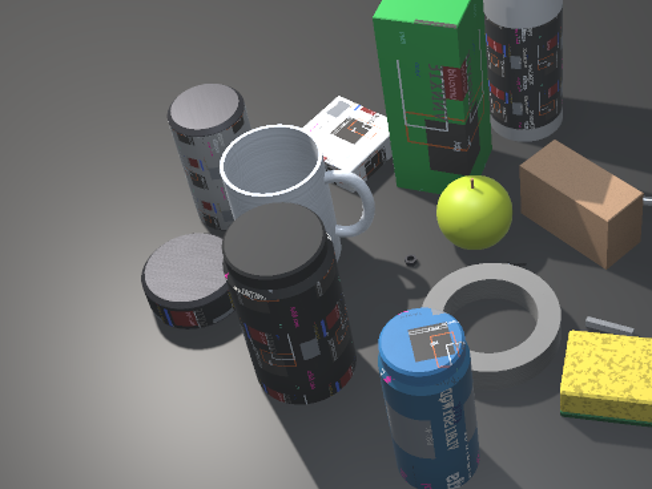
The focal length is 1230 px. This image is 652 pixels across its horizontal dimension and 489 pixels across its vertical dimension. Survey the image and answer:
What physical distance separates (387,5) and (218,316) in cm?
29.0

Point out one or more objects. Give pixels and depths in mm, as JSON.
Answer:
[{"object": "bottle", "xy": [523, 32], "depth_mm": 1038}, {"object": "sponge", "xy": [627, 380], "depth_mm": 895}, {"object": "can", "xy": [188, 282], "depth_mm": 1023}, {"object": "box", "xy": [434, 77], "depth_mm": 998}]

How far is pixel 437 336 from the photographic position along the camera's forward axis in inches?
31.62

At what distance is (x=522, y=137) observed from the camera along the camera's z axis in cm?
112.7

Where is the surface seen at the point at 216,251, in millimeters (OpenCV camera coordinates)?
(-93, 6, 1043)

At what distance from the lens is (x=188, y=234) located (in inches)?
41.79

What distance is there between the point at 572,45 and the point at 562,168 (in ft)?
0.80

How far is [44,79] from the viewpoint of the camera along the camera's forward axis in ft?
4.26

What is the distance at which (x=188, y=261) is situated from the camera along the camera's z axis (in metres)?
1.04

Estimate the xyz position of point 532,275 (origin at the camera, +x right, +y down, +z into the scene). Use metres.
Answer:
(0.168, 0.025, 0.988)

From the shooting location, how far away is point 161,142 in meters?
1.20

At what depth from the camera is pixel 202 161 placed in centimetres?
104.1

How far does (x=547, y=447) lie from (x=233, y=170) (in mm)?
344

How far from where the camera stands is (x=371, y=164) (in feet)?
3.67
